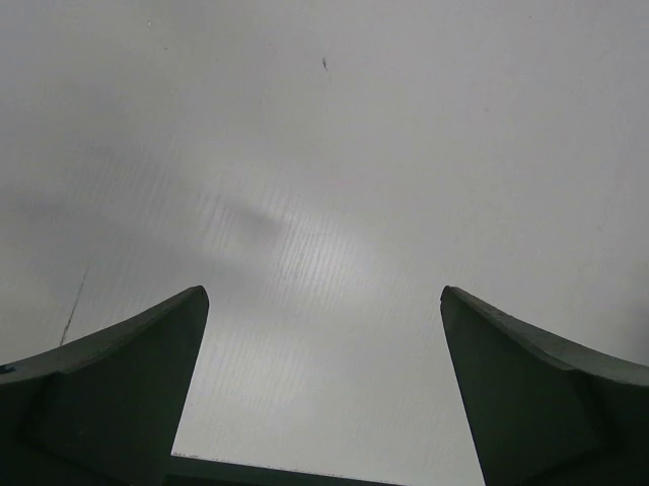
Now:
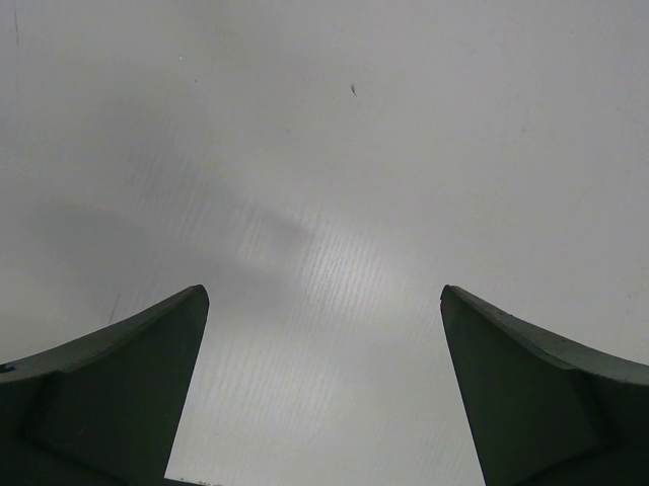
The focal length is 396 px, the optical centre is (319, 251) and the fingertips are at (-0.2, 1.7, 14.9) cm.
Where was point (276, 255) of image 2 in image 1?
[243, 245]
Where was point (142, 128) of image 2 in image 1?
[105, 108]
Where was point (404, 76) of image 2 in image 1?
[375, 53]
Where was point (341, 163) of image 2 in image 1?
[310, 147]
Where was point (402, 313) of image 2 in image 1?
[371, 300]
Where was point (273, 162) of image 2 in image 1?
[240, 146]
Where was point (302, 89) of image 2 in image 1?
[273, 64]
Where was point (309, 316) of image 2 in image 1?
[278, 304]
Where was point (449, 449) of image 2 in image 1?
[426, 425]
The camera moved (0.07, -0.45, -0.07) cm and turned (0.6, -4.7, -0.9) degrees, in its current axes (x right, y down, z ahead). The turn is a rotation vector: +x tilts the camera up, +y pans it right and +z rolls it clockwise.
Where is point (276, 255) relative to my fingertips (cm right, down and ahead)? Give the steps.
Same point in image 1: (243, 245)
Lens distortion: small
With the camera's turn undone = (243, 245) rotated by (-0.6, 4.7, 0.9) degrees = (276, 248)
Shift in y = 248 − 255 = -7 px, too small to triangulate
Depth ≈ 24.7 cm
Right of the camera = (x − centre x) × depth ÷ focal length = (276 − 319) × 24.7 ÷ 396 = -2.7 cm
Down from the camera = (y − centre y) × depth ÷ focal length = (255 − 251) × 24.7 ÷ 396 = 0.2 cm
From the fingertips = (right, down, depth) − fingertips = (-2.7, 0.2, 24.7) − (-0.2, 1.7, 14.9) = (-2.5, -1.5, 9.8) cm
Would the fingertips close on that exact spot? no
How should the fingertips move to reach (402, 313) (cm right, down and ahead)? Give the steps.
Same point in image 1: (371, 300)
Lens distortion: small
With the camera's turn undone = (371, 300) rotated by (-0.6, 4.7, 0.9) degrees = (404, 306)
Shift in y = 306 − 313 = -7 px, too small to triangulate
Depth ≈ 27.3 cm
Right of the camera = (x − centre x) × depth ÷ focal length = (402 − 319) × 27.3 ÷ 396 = 5.7 cm
Down from the camera = (y − centre y) × depth ÷ focal length = (313 − 251) × 27.3 ÷ 396 = 4.3 cm
From the fingertips = (right, down, depth) − fingertips = (5.7, 4.3, 27.3) − (-0.2, 1.7, 14.9) = (5.9, 2.6, 12.4) cm
Would the fingertips close on that exact spot? no
